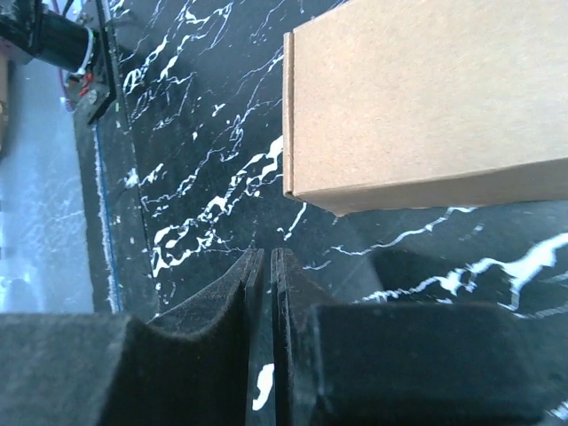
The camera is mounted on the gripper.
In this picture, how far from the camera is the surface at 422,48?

About 13.9 cm

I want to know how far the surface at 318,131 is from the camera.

About 16.6 cm

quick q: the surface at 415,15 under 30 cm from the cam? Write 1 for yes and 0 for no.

1

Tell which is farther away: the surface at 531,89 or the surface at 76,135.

The surface at 76,135

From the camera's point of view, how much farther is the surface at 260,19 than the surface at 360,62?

About 11.9 cm

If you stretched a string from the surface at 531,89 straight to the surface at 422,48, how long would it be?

About 4.4 cm

